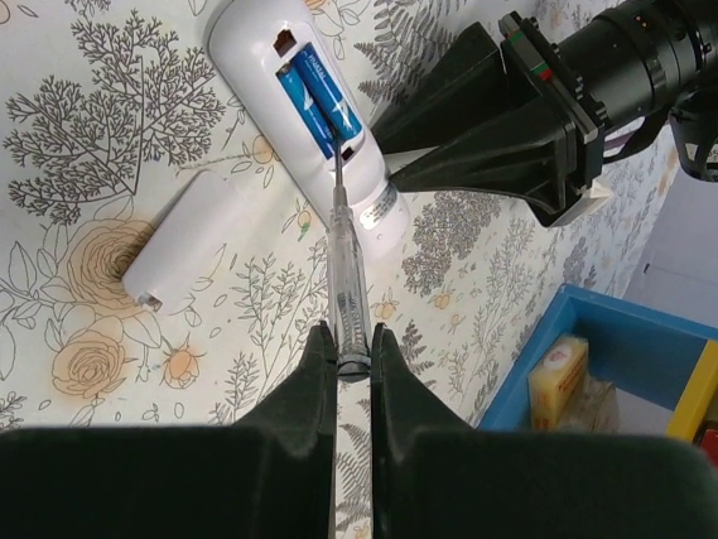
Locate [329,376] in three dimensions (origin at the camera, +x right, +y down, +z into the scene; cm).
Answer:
(-0.6, 2.2, 10.2)

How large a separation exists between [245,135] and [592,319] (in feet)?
1.325

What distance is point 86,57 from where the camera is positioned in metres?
0.166

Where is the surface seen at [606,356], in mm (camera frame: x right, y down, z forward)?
(262, 92, 520)

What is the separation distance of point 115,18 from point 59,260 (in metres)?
0.087

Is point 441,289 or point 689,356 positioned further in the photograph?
point 689,356

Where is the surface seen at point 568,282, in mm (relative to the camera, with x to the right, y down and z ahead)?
(212, 13, 498)

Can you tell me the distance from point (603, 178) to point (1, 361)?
1.640 feet

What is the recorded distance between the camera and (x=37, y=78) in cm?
15.9

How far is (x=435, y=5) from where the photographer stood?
270 mm

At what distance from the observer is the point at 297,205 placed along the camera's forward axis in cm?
24.3

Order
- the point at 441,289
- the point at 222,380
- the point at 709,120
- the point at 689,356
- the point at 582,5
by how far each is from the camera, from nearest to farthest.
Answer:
the point at 222,380
the point at 709,120
the point at 441,289
the point at 582,5
the point at 689,356

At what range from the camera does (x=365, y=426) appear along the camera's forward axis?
32.8 cm

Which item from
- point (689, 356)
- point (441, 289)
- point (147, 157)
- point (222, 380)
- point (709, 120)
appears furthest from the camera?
point (689, 356)

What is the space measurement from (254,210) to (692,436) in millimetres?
398

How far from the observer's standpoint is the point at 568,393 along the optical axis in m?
0.467

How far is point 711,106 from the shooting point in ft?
0.862

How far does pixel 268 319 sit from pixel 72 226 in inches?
3.98

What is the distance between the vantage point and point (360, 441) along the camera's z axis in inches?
12.98

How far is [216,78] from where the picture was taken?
7.83 inches

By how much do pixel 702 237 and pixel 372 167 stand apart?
57.9cm

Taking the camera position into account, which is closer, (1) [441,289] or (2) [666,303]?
(1) [441,289]
